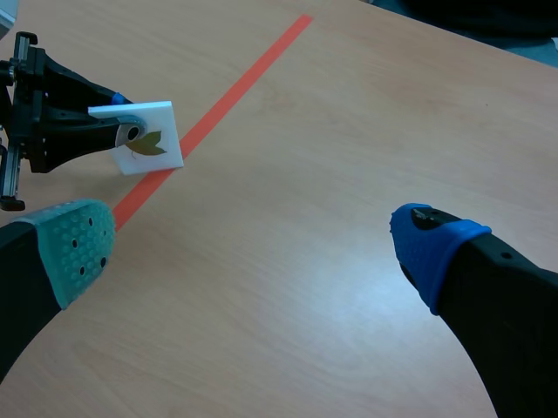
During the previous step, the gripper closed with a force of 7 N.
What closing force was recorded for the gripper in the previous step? The recorded closing force was 7 N.
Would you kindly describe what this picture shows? The picture shows a table with a light wood finish and a red line across it, a black gripper holding a small square item at the left, and two dark gripper fingers, one tipped in teal and the other in blue, in the foreground.
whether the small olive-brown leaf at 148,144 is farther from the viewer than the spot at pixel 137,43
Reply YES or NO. NO.
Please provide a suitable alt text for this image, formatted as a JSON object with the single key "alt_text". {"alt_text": "A robotic gripper holds a white tile with a leaf design above a wooden surface marked with a red stripe, while two fingers extend into the foreground."}
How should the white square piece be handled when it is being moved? It should be gripped gently but securely by its edges and kept level so that it does not slip.
